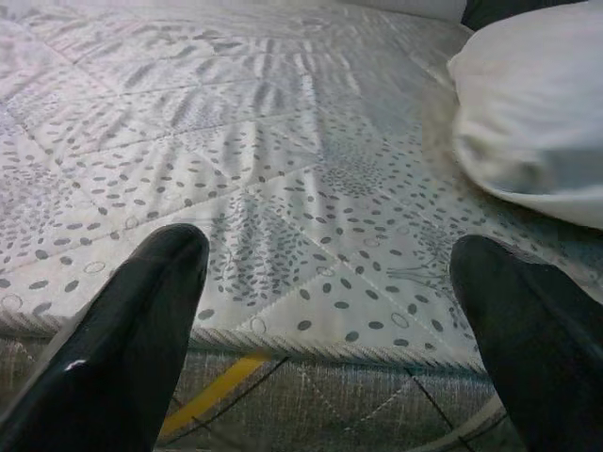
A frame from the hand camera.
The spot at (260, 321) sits 202 millimeters from the camera.
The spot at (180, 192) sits 276 millimeters from the camera.
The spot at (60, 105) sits 348 millimeters from the camera.
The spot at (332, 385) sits 194 millimeters from the camera.
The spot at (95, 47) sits 490 millimeters from the camera.
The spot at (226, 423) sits 192 millimeters from the camera.
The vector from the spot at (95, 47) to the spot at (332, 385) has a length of 511 millimeters.
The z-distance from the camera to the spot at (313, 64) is 611 millimeters.
